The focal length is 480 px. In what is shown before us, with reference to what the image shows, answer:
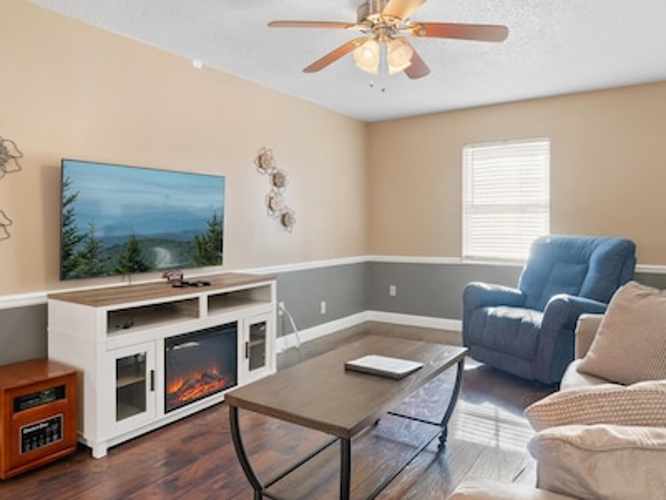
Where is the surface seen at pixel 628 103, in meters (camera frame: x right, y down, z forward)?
(2.65, -1.32, 4.19)

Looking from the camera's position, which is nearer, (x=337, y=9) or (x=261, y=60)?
(x=337, y=9)

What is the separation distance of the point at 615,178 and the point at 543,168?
63 cm

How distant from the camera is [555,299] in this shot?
340cm

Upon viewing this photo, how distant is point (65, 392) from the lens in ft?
8.23

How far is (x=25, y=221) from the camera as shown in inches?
107

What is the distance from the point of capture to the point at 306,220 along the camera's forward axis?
15.9 ft

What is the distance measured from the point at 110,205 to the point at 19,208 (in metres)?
0.49

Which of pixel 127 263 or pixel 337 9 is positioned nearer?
pixel 337 9

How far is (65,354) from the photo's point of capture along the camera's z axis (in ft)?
8.77

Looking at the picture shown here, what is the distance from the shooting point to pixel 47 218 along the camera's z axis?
2.81 m

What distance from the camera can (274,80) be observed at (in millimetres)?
4054

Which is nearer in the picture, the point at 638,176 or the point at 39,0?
the point at 39,0

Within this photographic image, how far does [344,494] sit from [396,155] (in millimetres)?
4328

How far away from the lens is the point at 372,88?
14.0ft

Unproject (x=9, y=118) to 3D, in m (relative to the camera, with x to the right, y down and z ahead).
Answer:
(-1.79, -0.73, 2.61)

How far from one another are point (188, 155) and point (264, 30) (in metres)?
1.16

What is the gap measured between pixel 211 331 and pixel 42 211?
48.4 inches

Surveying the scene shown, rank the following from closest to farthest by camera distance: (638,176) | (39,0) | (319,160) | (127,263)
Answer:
(39,0) → (127,263) → (638,176) → (319,160)

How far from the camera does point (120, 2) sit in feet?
8.54

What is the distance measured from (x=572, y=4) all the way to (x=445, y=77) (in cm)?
141

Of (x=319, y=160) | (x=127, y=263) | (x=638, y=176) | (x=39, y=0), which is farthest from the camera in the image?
(x=319, y=160)

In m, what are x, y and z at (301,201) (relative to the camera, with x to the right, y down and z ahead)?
(-0.32, -0.49, 4.76)
